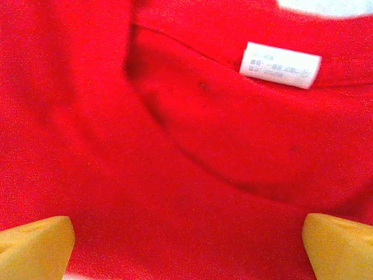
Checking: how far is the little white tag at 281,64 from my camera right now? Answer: approx. 0.09m
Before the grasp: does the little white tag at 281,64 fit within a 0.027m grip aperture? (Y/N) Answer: Y
